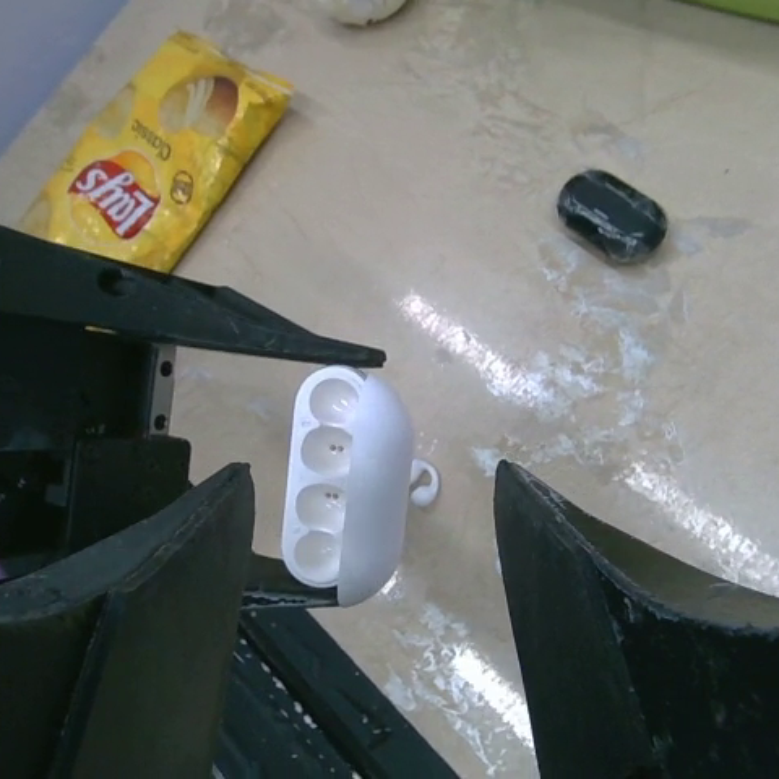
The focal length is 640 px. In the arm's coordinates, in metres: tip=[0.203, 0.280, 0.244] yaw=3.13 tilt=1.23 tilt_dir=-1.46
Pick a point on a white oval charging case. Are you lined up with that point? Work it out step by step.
White oval charging case: pixel (352, 474)
Going straight down, the gripper lands at: (514, 558)
Gap right in the picture ≈ -0.018 m
Gap up in the picture ≈ 0.008 m
Picture right, in the arm's axes = (cos(yaw), sin(yaw)) = (cos(3.13), sin(3.13)) = (-1.000, 0.012)
Picture up, in the arm's axes = (-sin(yaw), cos(yaw)) = (-0.012, -1.000)
Move = gap right × picture right + gap up × picture up = -0.018 × (-1.000, 0.012) + 0.008 × (-0.012, -1.000) = (0.018, -0.008) m
New position = tip + move = (0.203, 0.280) + (0.018, -0.008) = (0.221, 0.272) m
Distance to move = √(0.018² + (-0.008)²) = 0.01970 m
Lined up (within 0.02 m)? 0.01970 < 0.02, so yes
